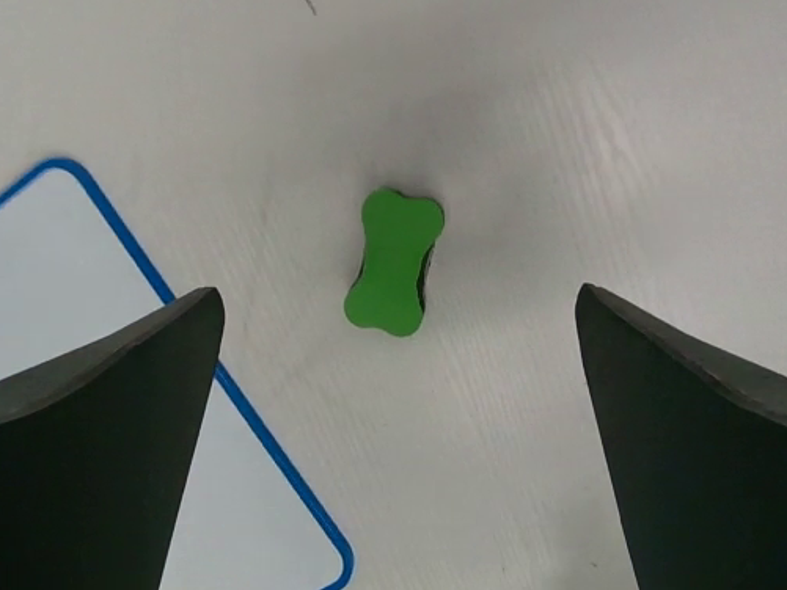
distance gripper fingertips→the whiteboard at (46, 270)?
=> About 0.283 metres.
The green eraser: how far in front of the fingers, along the direction the hand points?
=> About 0.112 metres.
